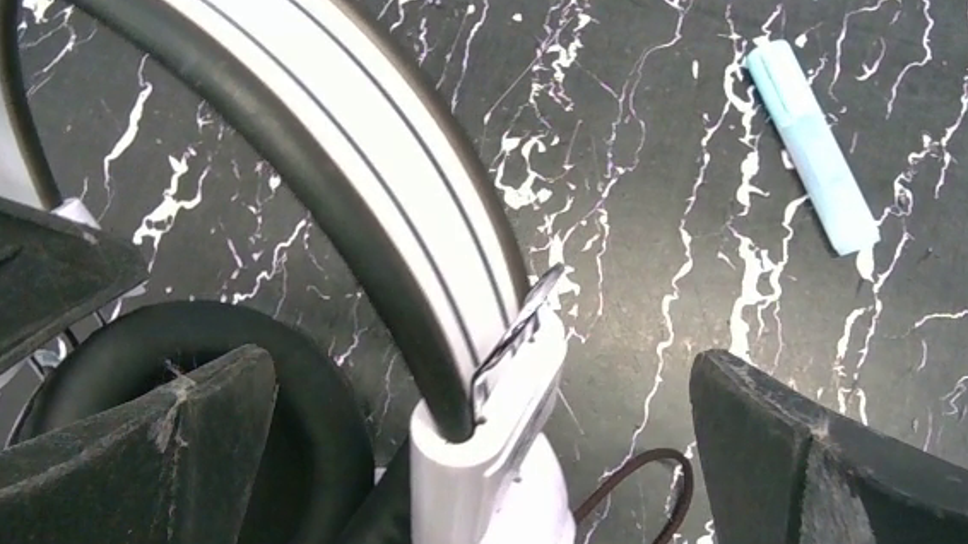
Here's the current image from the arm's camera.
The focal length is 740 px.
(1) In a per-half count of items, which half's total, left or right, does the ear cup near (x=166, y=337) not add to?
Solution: Right
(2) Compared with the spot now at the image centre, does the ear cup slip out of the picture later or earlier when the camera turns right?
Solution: Earlier
